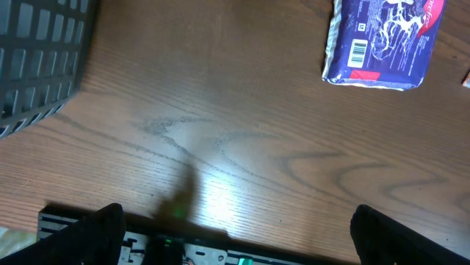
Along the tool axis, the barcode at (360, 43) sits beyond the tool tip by 9.4 in.
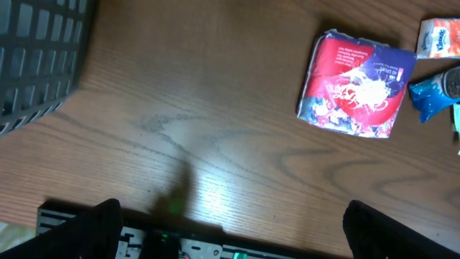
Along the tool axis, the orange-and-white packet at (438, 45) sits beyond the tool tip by 10.7 in.
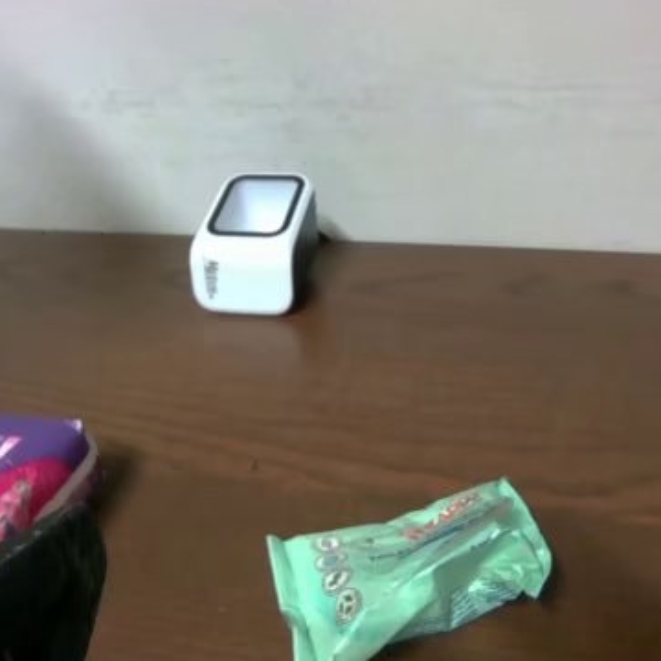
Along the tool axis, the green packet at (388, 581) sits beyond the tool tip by 4.2 in.
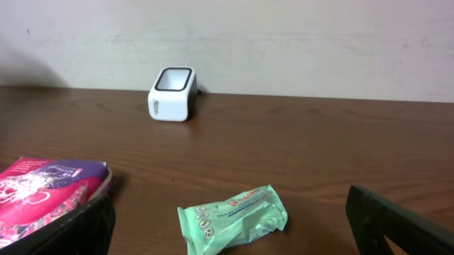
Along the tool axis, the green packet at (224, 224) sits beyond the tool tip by 4.2 in.
